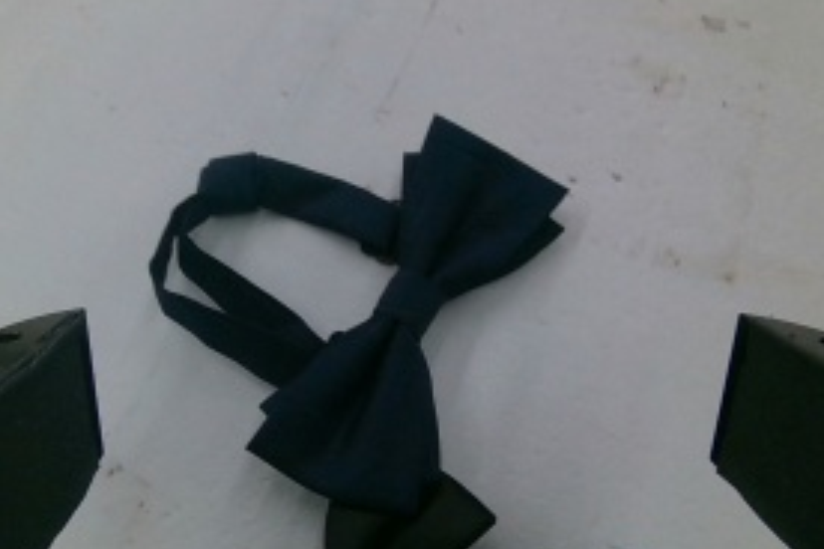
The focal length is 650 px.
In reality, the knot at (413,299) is 1.7 centimeters wide.
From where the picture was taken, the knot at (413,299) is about 18.7 centimeters away.
